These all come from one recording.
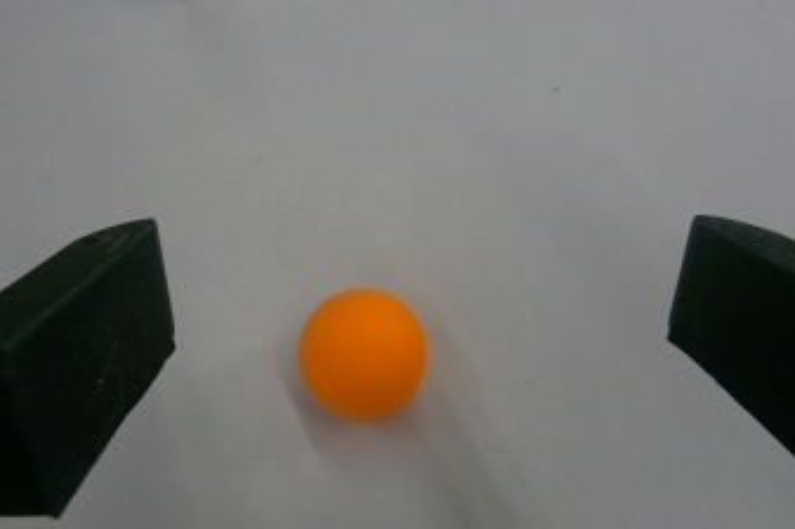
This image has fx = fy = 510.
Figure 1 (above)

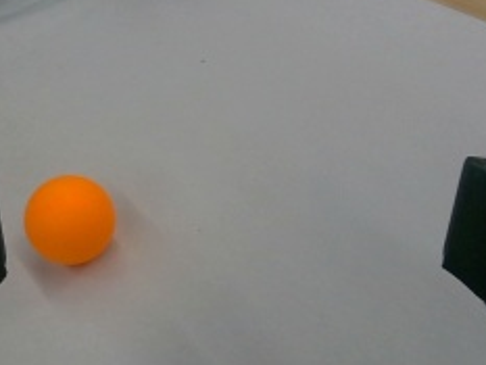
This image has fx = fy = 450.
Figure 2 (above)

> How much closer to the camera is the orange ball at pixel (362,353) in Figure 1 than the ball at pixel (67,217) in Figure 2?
44 millimeters
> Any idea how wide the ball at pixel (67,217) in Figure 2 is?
40 millimeters
